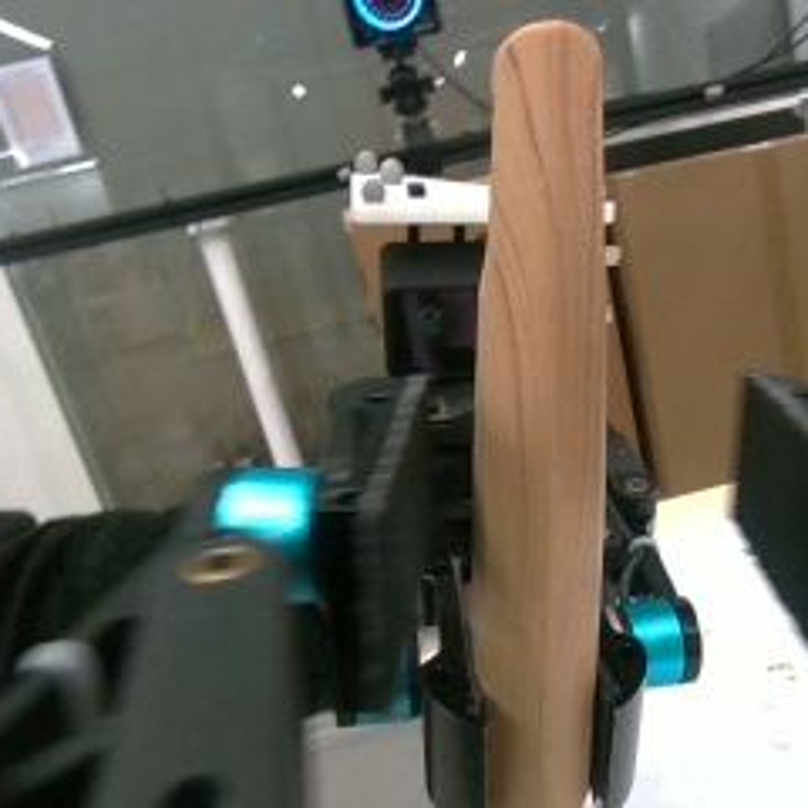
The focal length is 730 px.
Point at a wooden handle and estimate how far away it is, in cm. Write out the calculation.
Pixel: (540, 473)
Edges: (475, 413), (603, 418)
Size in pixels = √((603 - 475)² + (418 - 413)²) = 128 px
Real size ≈ 1.7 cm
Depth = focal length · real size / size in pixels = 730 · 1.7 / 128 = 9.7 cm
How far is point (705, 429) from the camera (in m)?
1.963
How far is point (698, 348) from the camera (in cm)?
190.7
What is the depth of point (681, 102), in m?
1.139
